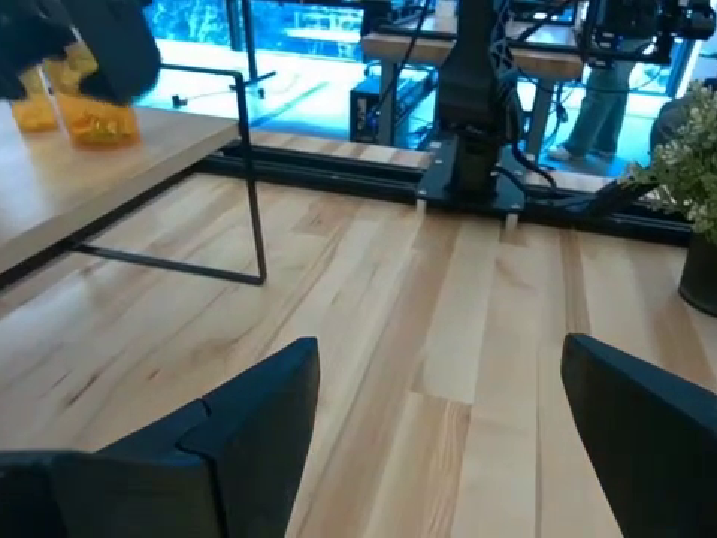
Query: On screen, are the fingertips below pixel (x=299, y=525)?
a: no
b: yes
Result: a: no
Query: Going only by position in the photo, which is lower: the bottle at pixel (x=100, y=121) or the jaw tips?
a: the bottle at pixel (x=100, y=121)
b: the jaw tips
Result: b: the jaw tips
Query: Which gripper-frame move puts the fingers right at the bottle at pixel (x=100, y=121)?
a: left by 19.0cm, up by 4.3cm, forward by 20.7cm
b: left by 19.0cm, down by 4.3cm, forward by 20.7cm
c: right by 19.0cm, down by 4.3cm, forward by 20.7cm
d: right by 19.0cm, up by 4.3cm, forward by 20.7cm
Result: a: left by 19.0cm, up by 4.3cm, forward by 20.7cm
